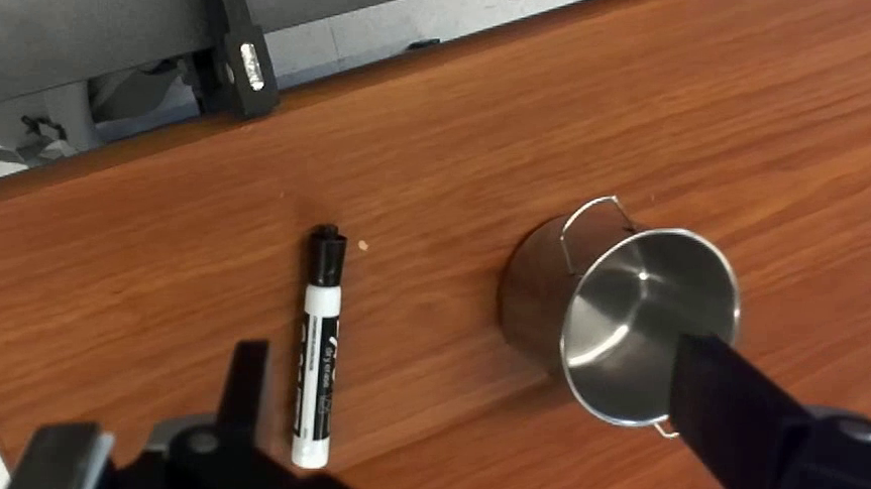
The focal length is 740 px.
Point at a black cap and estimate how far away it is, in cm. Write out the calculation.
Position in the image: (327, 245)
Edge pixels: (327, 225), (327, 286)
Apparent size = 286 - 225 = 61 px
Physical size ~ 2.9 cm
Depth = focal length * physical size / apparent size = 740 * 2.9 / 61 = 35.2 cm
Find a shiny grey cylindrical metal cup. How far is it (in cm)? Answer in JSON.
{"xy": [614, 285], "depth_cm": 41.2}
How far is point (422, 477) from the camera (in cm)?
41.6
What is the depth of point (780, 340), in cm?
46.4
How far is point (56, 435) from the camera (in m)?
0.114
